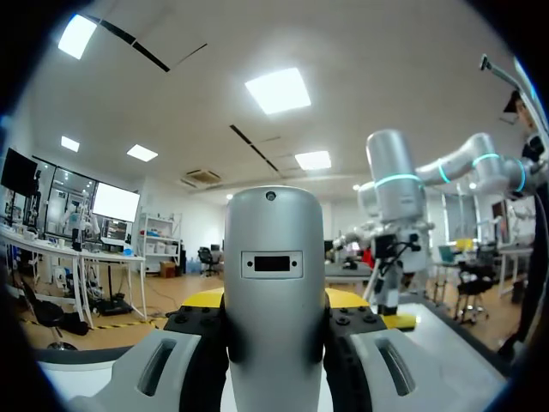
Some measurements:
### Which is nearer in depth, pixel (361, 179) or pixel (338, 226)?
pixel (361, 179)

### Check which of pixel (165, 287) and pixel (377, 293) is farther from the camera.
pixel (165, 287)

### Next: pixel (251, 184) or pixel (422, 133), which is closer to the camera?
pixel (422, 133)

### Work out how far pixel (377, 269) is from the camera's viewpoint. (in metres)
0.29 metres

### Now find how far pixel (377, 269) is from pixel (361, 179). (in metres)
4.16 metres

